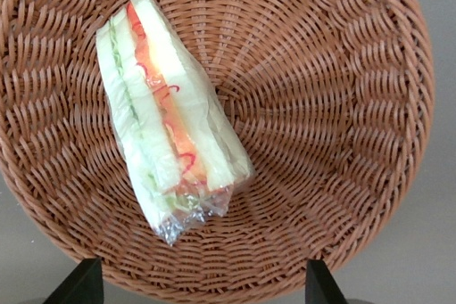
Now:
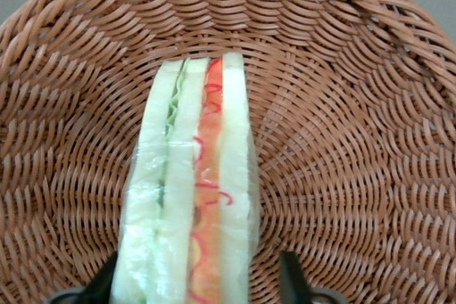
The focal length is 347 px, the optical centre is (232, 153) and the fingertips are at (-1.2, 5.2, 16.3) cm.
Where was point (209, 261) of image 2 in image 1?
[178, 129]
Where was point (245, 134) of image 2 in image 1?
[169, 39]
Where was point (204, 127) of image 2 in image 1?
[138, 53]
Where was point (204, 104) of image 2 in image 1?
[136, 39]
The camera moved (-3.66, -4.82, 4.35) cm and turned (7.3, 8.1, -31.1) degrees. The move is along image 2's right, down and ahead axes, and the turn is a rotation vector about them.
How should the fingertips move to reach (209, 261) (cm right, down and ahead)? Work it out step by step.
In image 1: (178, 129)
Lens distortion: small
Corrected for the turn = (178, 129) rotated by (-7.3, -8.1, 31.1) degrees = (138, 133)
Disparity in y = 133 - 261 = -128 px
Pixels from centre = 133 - 153 = -20 px
Depth = (focal length * move down - pixels from centre * move ahead) / disparity = (347 * (-4.82) - (-20) * 4.35) / (-128) = (-1672.54 - (-87)) / (-128) = -1585.54 / (-128) = 12.4 cm
Right of the camera = (x - centre x) * depth / focal length = (209 - 232) * 12.4 / 347 = -0.8 cm
Down from the camera = (y - centre y) * depth / focal length = (261 - 153) * 12.4 / 347 = 3.9 cm
From the fingertips = (right, down, depth) - fingertips = (-0.8, 3.9, 12.4) - (-1.2, 5.2, 16.3) = (0.4, -1.3, -3.9) cm
Between the fingers? no
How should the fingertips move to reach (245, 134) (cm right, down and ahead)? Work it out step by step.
In image 1: (169, 39)
Lens distortion: small
Corrected for the turn = (169, 39) rotated by (-7.3, -8.1, 31.1) degrees = (179, 54)
Disparity in y = 54 - 134 = -80 px
Pixels from centre = 54 - 153 = -99 px
Depth = (focal length * move down - pixels from centre * move ahead) / disparity = (347 * (-4.82) - (-99) * 4.35) / (-80) = (-1672.54 - (-430.65)) / (-80) = -1241.89 / (-80) = 15.5 cm
Right of the camera = (x - centre x) * depth / focal length = (245 - 232) * 15.5 / 347 = 0.6 cm
Down from the camera = (y - centre y) * depth / focal length = (134 - 153) * 15.5 / 347 = -0.8 cm
From the fingertips = (right, down, depth) - fingertips = (0.6, -0.8, 15.5) - (-1.2, 5.2, 16.3) = (1.8, -6.0, -0.8) cm
Between the fingers? no
